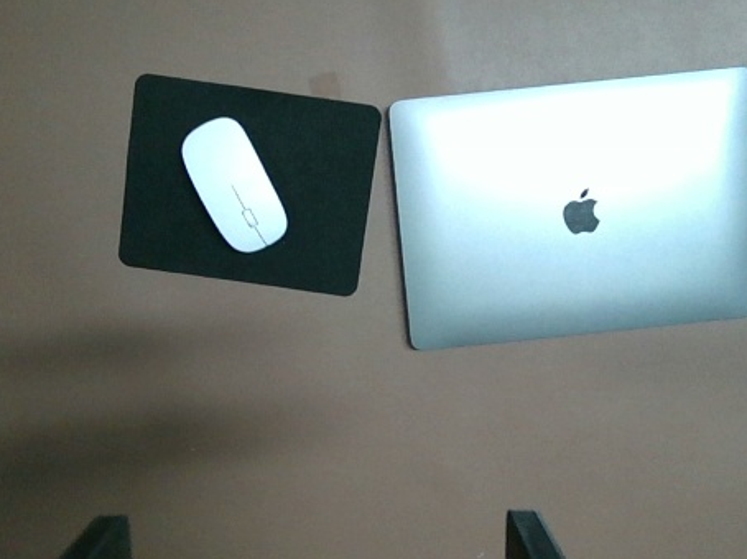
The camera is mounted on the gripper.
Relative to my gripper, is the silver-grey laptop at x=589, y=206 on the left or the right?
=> The side of the gripper that the silver-grey laptop at x=589, y=206 is on is the right.
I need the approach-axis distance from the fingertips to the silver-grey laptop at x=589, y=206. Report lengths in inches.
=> In the pointing direction, the distance still to close between the jaws and the silver-grey laptop at x=589, y=206 is 15 in.
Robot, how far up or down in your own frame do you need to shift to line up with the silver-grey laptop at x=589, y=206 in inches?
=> To line the gripper up with the silver-grey laptop at x=589, y=206 in its own frame, it must move 4 in up.
